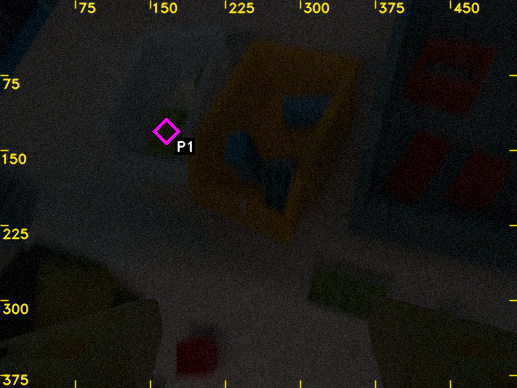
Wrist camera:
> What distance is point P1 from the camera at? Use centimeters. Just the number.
39.3
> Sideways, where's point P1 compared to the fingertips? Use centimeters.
left 12.0
